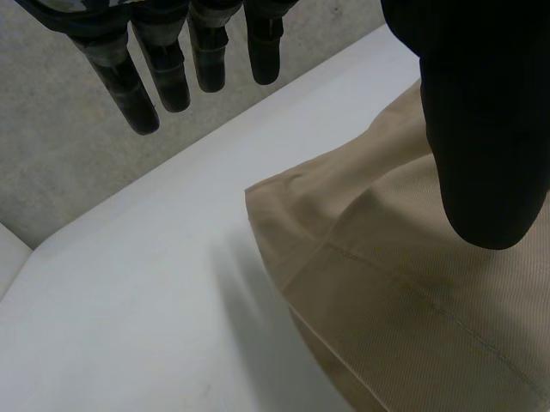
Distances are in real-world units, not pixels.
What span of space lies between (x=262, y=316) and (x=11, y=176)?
0.639 meters

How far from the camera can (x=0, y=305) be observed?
48.7 centimetres

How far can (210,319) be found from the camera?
0.233 meters

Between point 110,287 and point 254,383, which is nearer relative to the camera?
point 254,383

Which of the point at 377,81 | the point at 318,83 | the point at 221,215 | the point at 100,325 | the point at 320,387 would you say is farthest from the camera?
the point at 318,83

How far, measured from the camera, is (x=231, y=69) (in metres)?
0.670

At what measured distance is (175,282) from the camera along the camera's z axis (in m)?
0.294

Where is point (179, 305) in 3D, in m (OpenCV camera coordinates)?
(-0.076, 0.076, 0.265)

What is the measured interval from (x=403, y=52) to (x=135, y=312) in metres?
0.493

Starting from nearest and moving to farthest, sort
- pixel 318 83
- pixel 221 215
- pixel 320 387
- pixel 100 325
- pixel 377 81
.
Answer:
1. pixel 320 387
2. pixel 100 325
3. pixel 221 215
4. pixel 377 81
5. pixel 318 83

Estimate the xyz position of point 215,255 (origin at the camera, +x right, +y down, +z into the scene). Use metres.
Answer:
(-0.053, 0.041, 0.298)

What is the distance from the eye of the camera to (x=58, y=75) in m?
0.582

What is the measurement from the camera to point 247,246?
0.282 m

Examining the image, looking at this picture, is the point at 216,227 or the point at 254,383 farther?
the point at 216,227

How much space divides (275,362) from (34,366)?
25.3 centimetres

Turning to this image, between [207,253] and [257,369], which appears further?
[207,253]

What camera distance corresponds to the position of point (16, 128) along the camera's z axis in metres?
0.591

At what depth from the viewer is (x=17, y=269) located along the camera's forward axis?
0.579 m

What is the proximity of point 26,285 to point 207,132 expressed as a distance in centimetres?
40.9

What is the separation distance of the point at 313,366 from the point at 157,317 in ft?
0.496

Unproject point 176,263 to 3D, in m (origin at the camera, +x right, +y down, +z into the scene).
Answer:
(-0.094, 0.052, 0.320)

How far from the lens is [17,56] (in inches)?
21.86

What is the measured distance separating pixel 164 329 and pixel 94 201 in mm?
523
